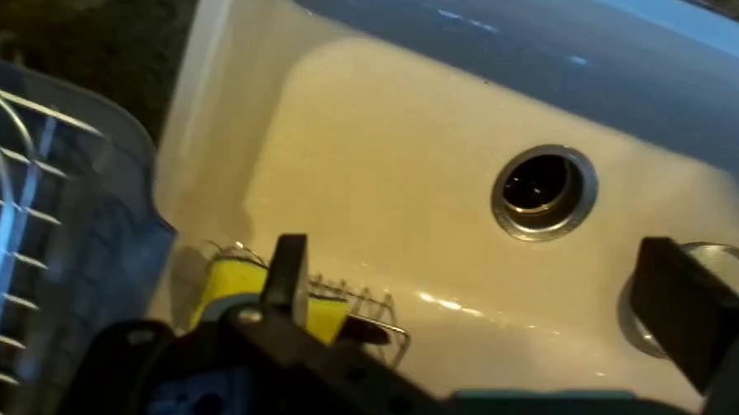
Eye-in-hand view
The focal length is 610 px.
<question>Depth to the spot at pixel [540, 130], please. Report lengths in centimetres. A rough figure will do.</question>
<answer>The spot at pixel [540, 130] sits about 61 centimetres away.</answer>
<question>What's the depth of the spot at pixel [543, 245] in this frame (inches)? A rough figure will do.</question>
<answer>It's 26 inches away.</answer>
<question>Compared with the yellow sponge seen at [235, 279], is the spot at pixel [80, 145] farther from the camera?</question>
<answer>no</answer>
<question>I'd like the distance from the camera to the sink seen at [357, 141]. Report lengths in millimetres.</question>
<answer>Somewhere near 605 millimetres.</answer>
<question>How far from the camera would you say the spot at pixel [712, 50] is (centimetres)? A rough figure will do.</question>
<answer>The depth is 40 centimetres.</answer>
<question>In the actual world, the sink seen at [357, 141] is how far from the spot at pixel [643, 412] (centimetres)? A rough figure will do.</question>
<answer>roughly 52 centimetres</answer>
